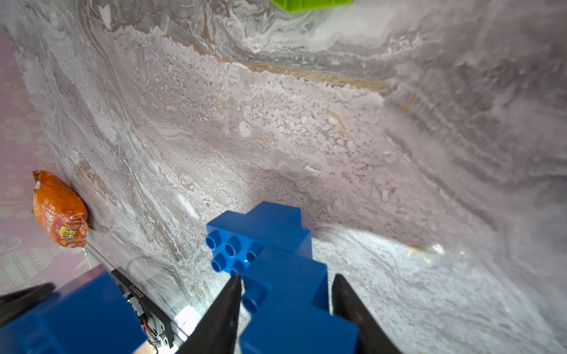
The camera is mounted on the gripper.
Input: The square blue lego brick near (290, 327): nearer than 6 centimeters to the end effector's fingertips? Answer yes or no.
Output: yes
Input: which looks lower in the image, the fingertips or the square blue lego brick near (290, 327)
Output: the square blue lego brick near (290, 327)
